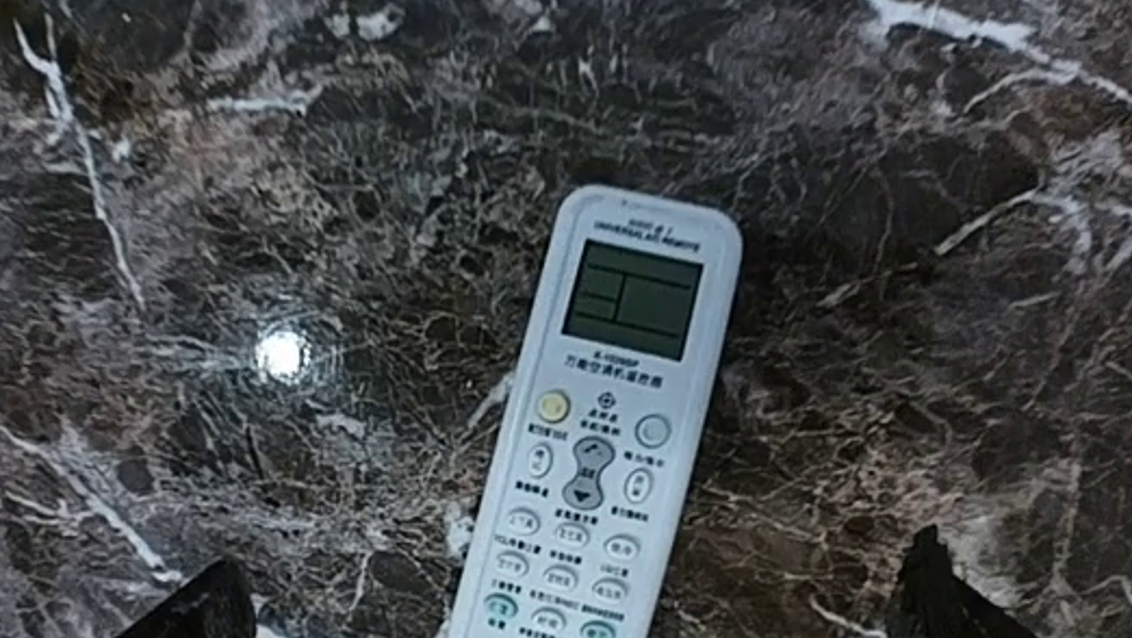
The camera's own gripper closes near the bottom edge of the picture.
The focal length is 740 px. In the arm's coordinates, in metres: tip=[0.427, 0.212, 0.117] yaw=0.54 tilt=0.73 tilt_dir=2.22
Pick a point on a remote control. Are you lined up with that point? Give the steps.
Remote control: pixel (580, 511)
Going straight down, the gripper lands at: (603, 541)
Gap right in the picture: about -0.006 m
Gap up in the picture: about 0.008 m
Picture right, in the arm's axes = (cos(yaw), sin(yaw)) = (cos(0.54), sin(0.54)) = (0.858, 0.514)
Picture up, in the arm's axes = (-sin(yaw), cos(yaw)) = (-0.514, 0.858)
Move = gap right * picture right + gap up * picture up = -0.006 * (0.858, 0.514) + 0.008 * (-0.514, 0.858) = (-0.009, 0.004) m
Target = tip + move = (0.427, 0.212) + (-0.009, 0.004) = (0.418, 0.216) m
Distance to move = sqrt((-0.009)^2 + 0.004^2) = 0.010 m
Lined up (within 0.02 m)? 0.010 < 0.02, so yes
